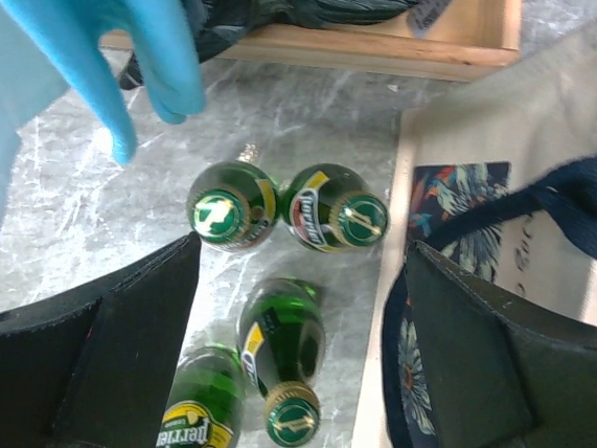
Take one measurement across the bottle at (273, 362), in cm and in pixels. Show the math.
Physical size ≈ 5.1 cm
Endpoints: (242, 362), (320, 362)
Size in pixels = 320 - 242 = 78 px
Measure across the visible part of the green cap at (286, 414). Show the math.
Physical size ≈ 2.6 cm
Endpoints: (266, 414), (319, 414)
Size in pixels = 319 - 266 = 53 px
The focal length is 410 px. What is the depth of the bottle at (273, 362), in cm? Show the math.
Depth = focal length × physical size / size in pixels = 410 × 5.1 / 78 = 26.8 cm
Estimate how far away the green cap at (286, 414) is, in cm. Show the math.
Depth = focal length × physical size / size in pixels = 410 × 2.6 / 53 = 20.1 cm
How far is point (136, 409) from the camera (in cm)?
10.0
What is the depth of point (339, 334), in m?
0.389
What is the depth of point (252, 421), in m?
0.380
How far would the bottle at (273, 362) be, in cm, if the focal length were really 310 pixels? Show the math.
Depth = focal length × physical size / size in pixels = 310 × 5.1 / 78 = 20.3 cm
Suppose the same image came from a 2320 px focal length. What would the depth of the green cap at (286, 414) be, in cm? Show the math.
Depth = focal length × physical size / size in pixels = 2320 × 2.6 / 53 = 113.8 cm
